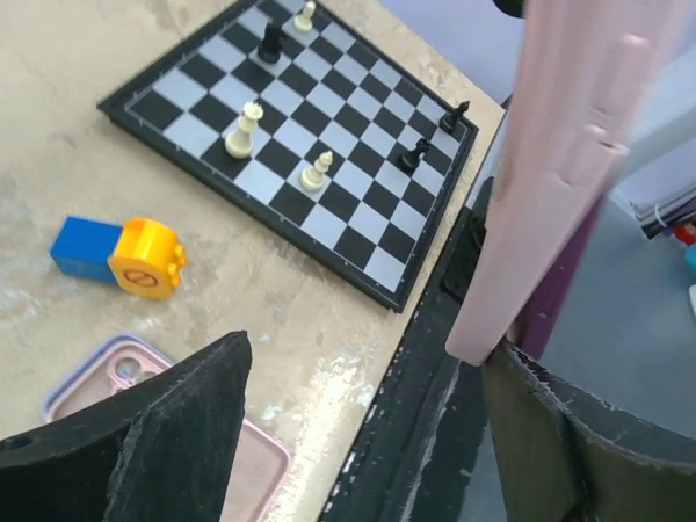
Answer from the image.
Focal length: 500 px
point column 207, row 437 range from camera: 0.11 metres
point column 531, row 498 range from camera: 0.09 metres
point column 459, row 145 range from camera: 0.62 metres
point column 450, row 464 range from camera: 0.43 metres
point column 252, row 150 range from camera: 0.47 metres
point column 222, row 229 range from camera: 0.45 metres
